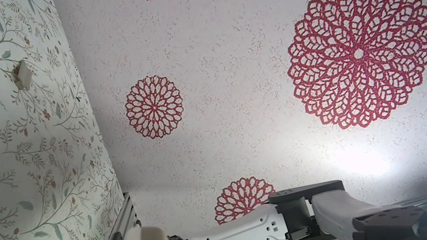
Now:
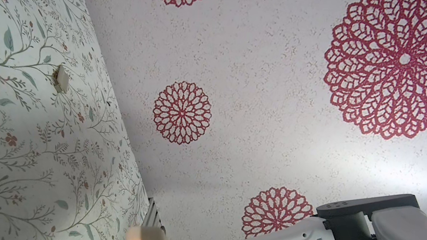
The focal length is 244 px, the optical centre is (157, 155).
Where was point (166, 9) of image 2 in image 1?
[135, 2]
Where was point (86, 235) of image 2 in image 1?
[54, 235]
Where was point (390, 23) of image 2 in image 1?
[346, 20]
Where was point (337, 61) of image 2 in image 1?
[299, 55]
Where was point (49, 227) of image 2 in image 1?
[11, 230]
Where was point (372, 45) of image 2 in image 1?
[330, 40]
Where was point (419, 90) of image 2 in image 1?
[371, 83]
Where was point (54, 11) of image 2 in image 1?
[14, 3]
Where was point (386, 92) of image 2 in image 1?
[343, 85]
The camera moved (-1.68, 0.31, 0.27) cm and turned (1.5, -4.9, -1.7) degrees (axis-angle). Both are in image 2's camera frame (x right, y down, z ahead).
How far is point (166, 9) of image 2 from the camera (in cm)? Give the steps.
Same point in image 1: (135, 2)
Lens distortion: small, but non-square pixels can throw off triangulation
Depth by eye ≈ 67.5 cm
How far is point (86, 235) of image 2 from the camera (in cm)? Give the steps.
Same point in image 1: (54, 235)
Lens distortion: small, but non-square pixels can throw off triangulation
Depth by eye ≈ 33.5 cm
